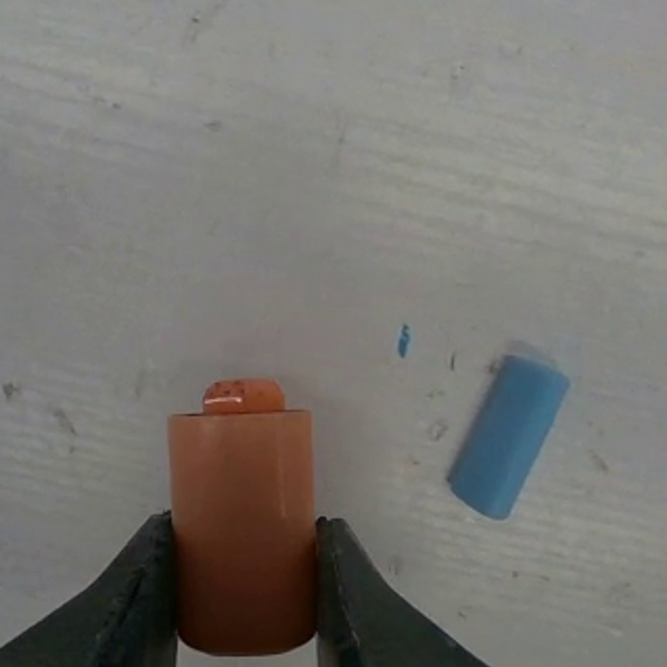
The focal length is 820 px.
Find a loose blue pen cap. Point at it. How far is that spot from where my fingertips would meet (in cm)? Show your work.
Where the fingertips would meet: at (256, 532), depth ≈ 14.8 cm
Loose blue pen cap: at (509, 435), depth ≈ 15.6 cm
Ahead = object depth - fingertip depth = 15.6 - 14.8 = 0.8 cm
Right of the fingertips ≈ 4.8 cm
Down from the fingertips ≈ -1.7 cm
Total distance = sqrt(ahead^2 + right^2 + down^2) = sqrt(0.8^2 + 4.8^2 + (-1.7)^2) = 5.2 cm
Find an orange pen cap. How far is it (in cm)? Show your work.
Pixel: (241, 486)
Edge pixels: (238, 381), (250, 655)
Size in pixels = sqrt((250 - 238)^2 + (655 - 381)^2) = 274 px
Actual size ≈ 4.5 cm
Distance from the camera = focal length * actual size / size in pixels = 820 * 4.5 / 274 = 13.5 cm
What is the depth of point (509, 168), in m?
0.152
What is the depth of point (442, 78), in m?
0.148
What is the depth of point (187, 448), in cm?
13.2
